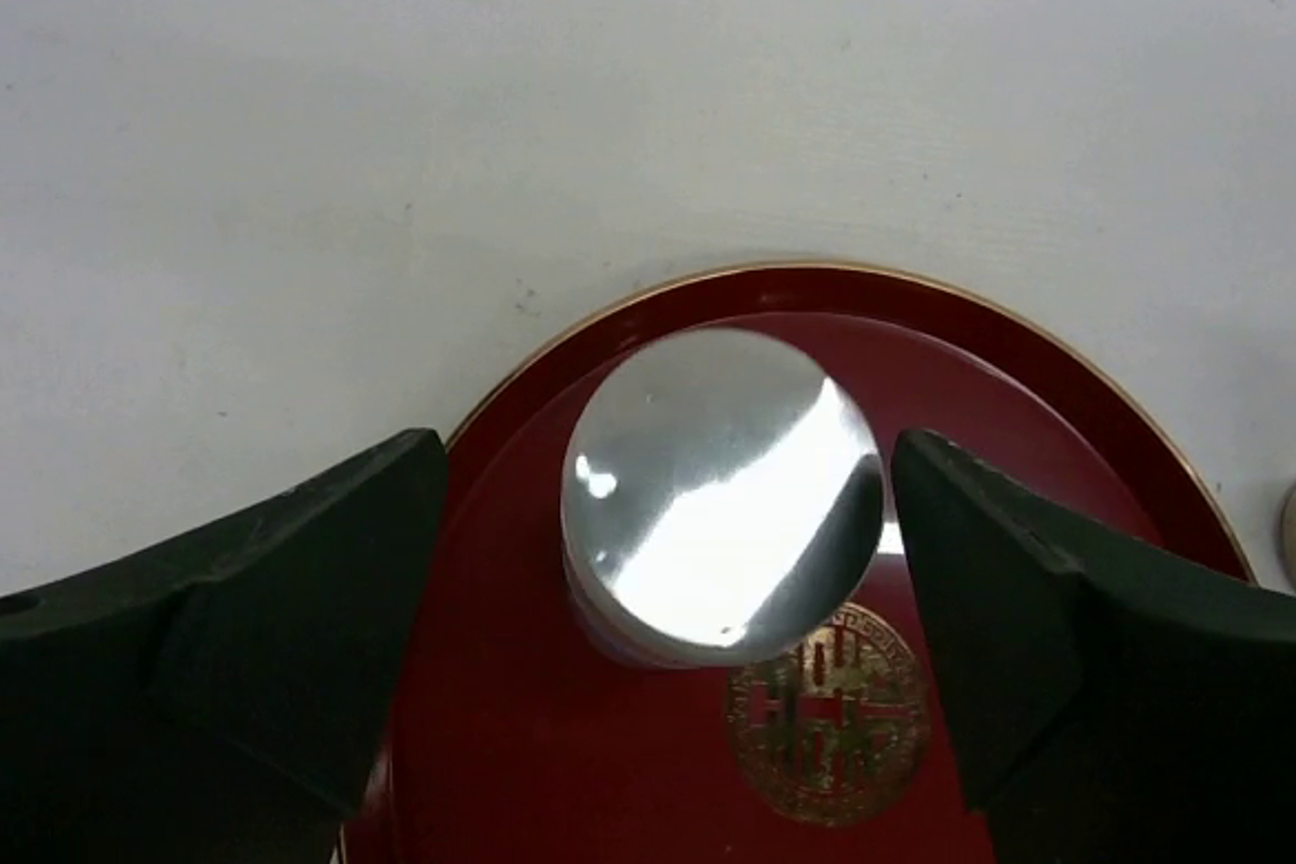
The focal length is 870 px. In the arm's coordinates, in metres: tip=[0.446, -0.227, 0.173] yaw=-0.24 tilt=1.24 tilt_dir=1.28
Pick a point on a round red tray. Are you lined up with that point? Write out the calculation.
Round red tray: at (535, 752)
Where the gripper would land if lowered straight down: (662, 455)
Offset right in the image ≈ -0.025 m
Offset up in the image ≈ -0.060 m
Image right, in the arm's axes = (cos(yaw), sin(yaw)) = (cos(-0.24), sin(-0.24)) = (0.971, -0.238)
Image up, in the arm's axes = (-sin(yaw), cos(yaw)) = (0.238, 0.971)
Move = offset right × image right + offset up × image up = -0.025 × (0.971, -0.238) + (-0.060) × (0.238, 0.971) = (-0.039, -0.052) m
New position = tip + move = (0.446, -0.227) + (-0.039, -0.052) = (0.407, -0.279) m
Length of the move = √((-0.039)² + (-0.052)²) = 0.065 m
Lined up (within 0.02 m)? 0.065 ≥ 0.02, so no
